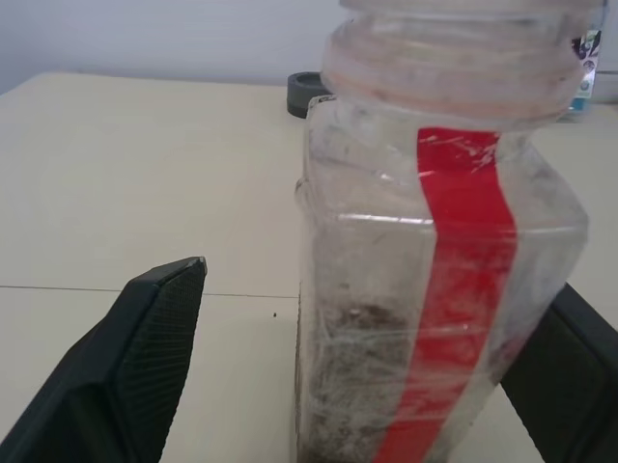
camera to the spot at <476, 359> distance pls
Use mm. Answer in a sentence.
The camera is 64 millimetres from the spot at <476, 359>.
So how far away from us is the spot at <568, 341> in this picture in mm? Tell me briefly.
About 66 millimetres.
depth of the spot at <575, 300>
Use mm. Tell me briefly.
71 millimetres.
